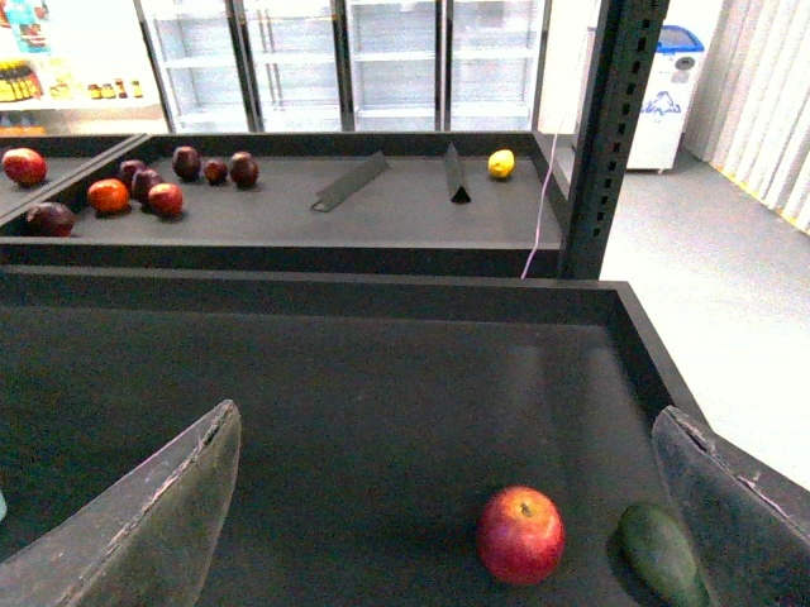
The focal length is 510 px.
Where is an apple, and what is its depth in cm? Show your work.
Position in the image: (522, 531)
Endpoints: (477, 535), (563, 535)
Apparent size = 563 - 477 = 86 px
Physical size ≈ 7.8 cm
Distance = focal length * physical size / apparent size = 510 * 7.8 / 86 = 46.3 cm
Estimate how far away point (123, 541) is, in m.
0.065
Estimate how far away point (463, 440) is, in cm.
61.5
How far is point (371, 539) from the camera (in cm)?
50.6
